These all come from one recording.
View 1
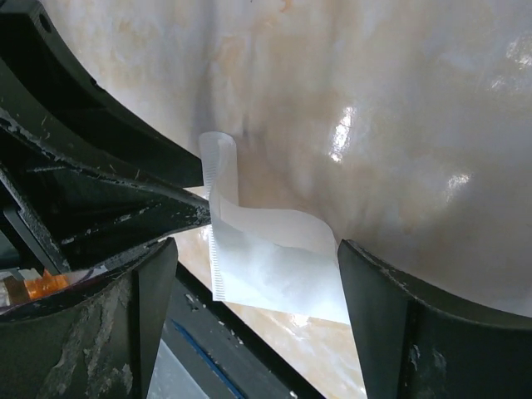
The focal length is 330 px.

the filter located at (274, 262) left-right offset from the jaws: Right: 0.8 cm.
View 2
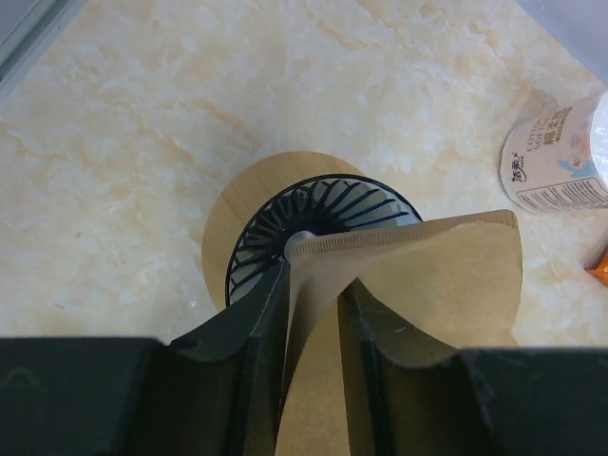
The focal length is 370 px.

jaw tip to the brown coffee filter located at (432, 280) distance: 4.8 cm.
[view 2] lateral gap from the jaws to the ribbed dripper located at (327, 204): Right: 0.7 cm.
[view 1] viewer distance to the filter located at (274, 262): 17.5 cm.
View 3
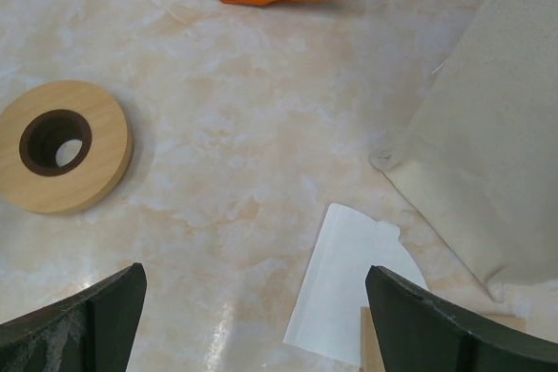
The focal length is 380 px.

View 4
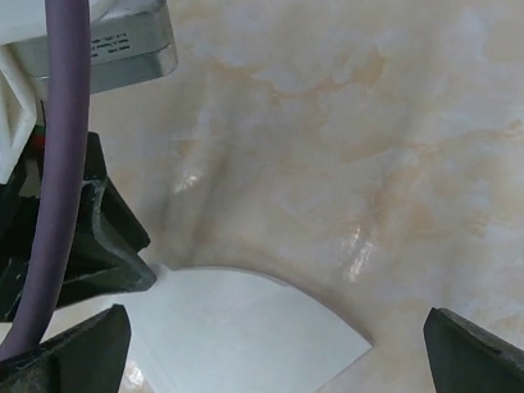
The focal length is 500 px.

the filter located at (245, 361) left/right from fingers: Left: 2.0 cm.
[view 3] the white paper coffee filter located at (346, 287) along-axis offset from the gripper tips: 6.6 cm.
